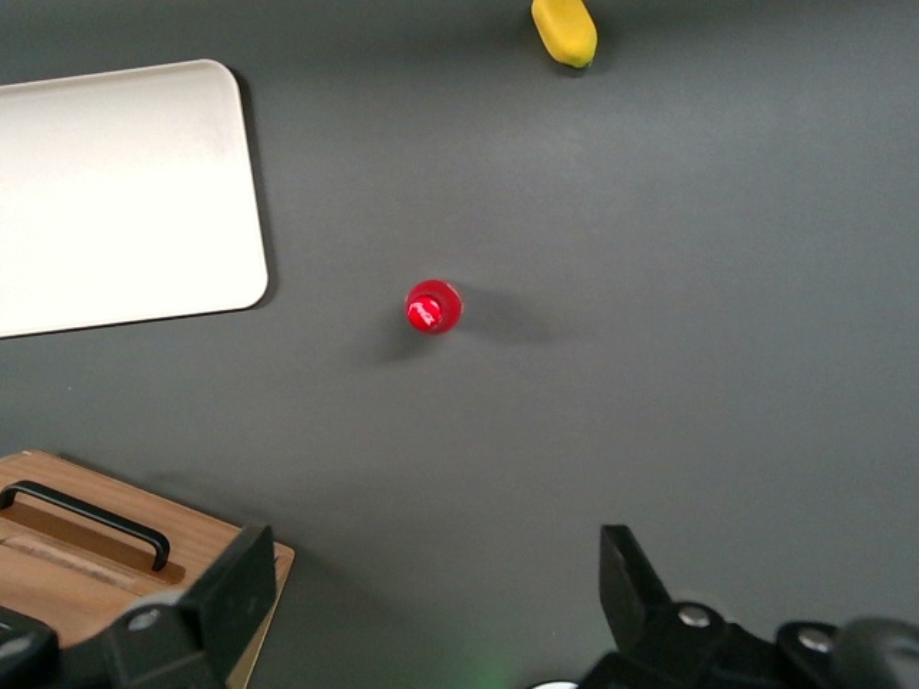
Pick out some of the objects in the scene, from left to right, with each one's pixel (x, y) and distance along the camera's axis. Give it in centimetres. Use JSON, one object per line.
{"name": "wooden box", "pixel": [65, 570], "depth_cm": 49.6}
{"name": "white tray", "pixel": [128, 195], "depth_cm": 61.8}
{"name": "red bottle", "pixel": [432, 306], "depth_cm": 47.2}
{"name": "yellow fruit", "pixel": [566, 29], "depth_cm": 55.2}

